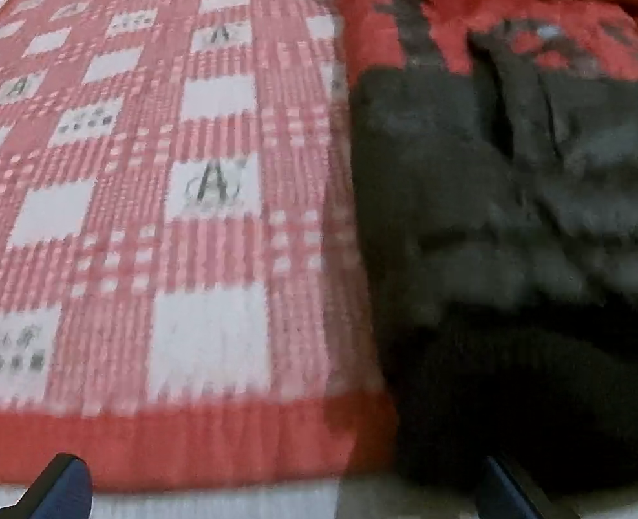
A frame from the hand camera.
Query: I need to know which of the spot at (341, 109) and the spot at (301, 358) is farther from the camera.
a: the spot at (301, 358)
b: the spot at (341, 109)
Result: b: the spot at (341, 109)
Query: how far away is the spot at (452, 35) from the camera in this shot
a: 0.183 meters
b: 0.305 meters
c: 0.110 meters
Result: a: 0.183 meters
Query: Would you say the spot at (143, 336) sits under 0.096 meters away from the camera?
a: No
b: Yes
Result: a: No
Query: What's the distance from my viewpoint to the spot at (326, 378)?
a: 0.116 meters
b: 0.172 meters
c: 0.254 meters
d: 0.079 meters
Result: a: 0.116 meters
